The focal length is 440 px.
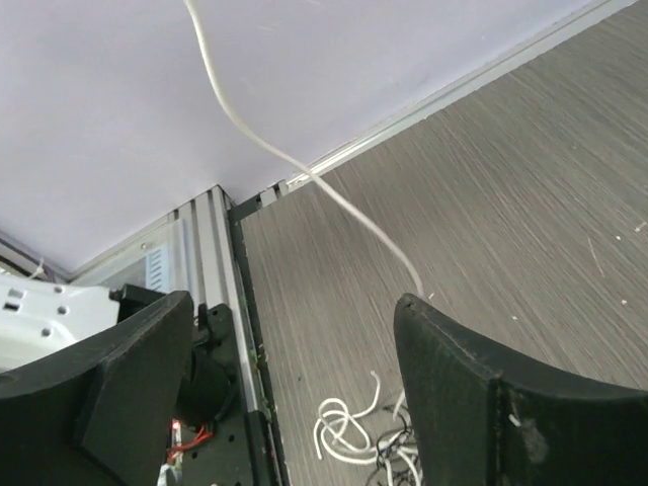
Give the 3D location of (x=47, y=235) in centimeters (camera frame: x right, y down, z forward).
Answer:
(-39.8, -1.1, 60.3)

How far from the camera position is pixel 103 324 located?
0.976 feet

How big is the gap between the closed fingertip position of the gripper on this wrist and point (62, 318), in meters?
0.216

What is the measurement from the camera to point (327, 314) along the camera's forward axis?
0.425 m

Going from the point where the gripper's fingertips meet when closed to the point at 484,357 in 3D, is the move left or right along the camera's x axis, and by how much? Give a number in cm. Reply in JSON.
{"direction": "right", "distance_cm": 4.4}

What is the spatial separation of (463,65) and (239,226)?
14.58 inches

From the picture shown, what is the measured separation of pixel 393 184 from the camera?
0.487 m

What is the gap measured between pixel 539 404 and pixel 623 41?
1.783 feet

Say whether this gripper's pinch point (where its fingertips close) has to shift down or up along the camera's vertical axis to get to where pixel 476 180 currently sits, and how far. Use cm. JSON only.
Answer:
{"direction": "up", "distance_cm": 8.2}

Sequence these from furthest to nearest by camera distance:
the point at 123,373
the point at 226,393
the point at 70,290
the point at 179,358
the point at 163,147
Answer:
the point at 163,147
the point at 226,393
the point at 70,290
the point at 179,358
the point at 123,373

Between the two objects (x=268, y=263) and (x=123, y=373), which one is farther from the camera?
(x=268, y=263)

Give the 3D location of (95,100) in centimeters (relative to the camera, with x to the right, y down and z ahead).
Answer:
(-26.5, -16.5, 49.3)

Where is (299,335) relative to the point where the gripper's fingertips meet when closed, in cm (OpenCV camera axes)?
(-1.3, 7.0, 27.7)

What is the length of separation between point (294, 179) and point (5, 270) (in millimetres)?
432

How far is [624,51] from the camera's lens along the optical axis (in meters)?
0.459

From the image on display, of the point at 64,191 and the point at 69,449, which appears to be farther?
the point at 64,191

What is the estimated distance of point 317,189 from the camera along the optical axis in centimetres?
53.5

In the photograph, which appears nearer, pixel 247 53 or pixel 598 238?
pixel 598 238

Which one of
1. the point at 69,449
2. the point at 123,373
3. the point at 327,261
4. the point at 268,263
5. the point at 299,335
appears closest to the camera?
the point at 69,449

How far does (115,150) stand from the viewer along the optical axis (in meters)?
0.545

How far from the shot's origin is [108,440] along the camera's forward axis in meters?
0.083

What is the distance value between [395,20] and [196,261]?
0.383 meters

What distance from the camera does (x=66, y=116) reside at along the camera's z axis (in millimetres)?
496

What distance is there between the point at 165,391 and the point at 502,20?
623mm

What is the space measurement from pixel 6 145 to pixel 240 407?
41.6 cm

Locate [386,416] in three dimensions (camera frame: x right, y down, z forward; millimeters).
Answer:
(49, 137, 347)

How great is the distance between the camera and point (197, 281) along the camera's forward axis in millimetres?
526
